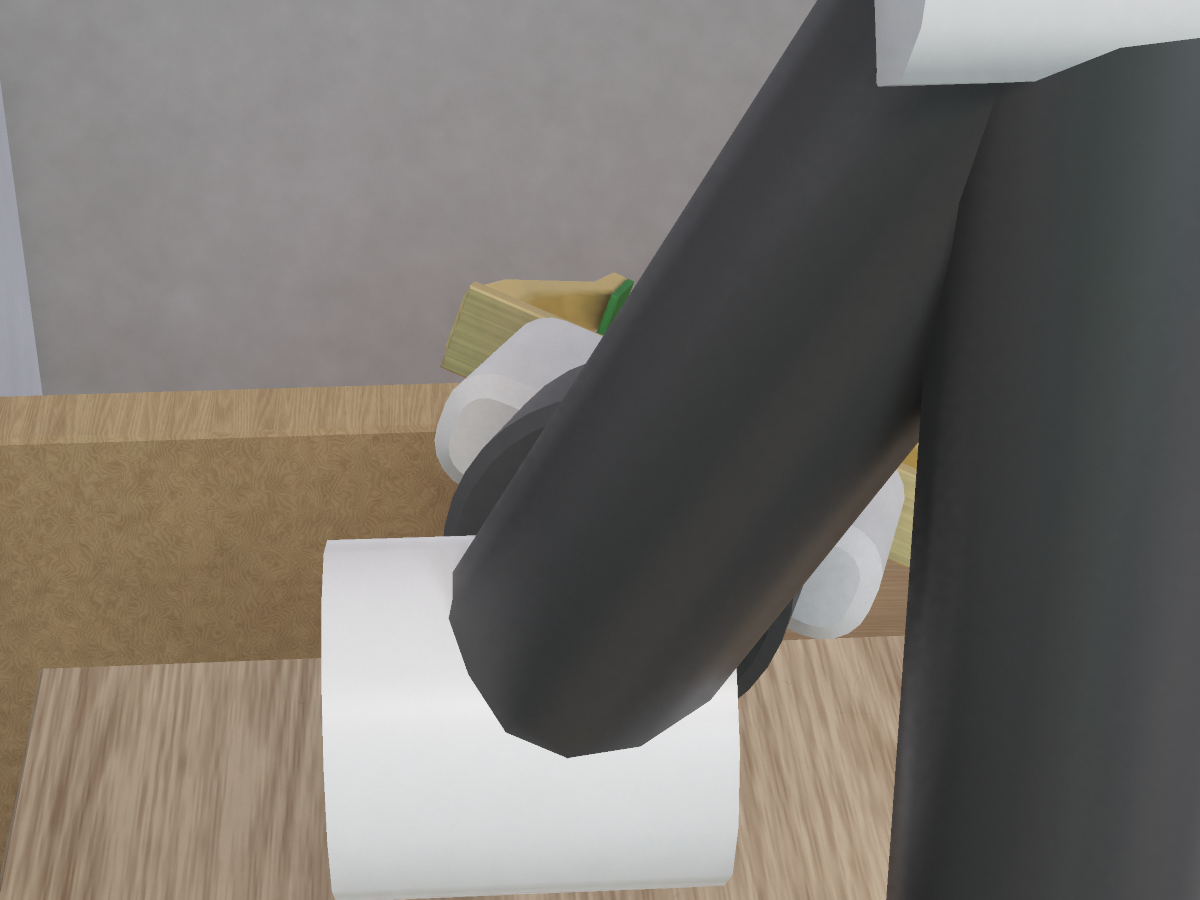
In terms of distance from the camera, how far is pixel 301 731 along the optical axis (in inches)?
40.01

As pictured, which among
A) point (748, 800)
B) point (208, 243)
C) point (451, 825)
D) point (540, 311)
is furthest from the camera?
point (208, 243)

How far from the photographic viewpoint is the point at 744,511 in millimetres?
308

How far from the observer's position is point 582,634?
33.0cm

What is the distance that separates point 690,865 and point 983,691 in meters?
0.084

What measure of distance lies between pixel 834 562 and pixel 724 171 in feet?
0.621

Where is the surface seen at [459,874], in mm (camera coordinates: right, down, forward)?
(-21, 64, 357)

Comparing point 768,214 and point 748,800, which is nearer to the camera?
point 768,214

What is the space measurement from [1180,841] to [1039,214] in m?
0.087

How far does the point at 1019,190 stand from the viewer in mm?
262

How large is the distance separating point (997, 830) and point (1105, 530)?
45mm

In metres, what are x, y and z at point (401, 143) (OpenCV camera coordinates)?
(-0.207, -0.319, 2.462)

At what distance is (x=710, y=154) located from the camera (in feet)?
8.111

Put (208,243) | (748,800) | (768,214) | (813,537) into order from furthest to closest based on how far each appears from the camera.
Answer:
(208,243)
(748,800)
(813,537)
(768,214)

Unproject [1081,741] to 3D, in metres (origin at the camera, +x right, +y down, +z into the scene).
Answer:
(0.059, 0.035, 0.287)

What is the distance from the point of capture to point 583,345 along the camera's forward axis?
0.520m

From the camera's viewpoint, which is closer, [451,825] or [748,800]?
[451,825]

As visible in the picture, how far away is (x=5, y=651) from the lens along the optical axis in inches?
70.04

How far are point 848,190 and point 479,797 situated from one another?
0.388 feet

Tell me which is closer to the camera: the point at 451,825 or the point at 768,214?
the point at 768,214

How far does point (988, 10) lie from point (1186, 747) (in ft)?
0.329

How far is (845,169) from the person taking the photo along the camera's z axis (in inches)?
10.82

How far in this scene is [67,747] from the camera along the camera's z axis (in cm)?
100.5
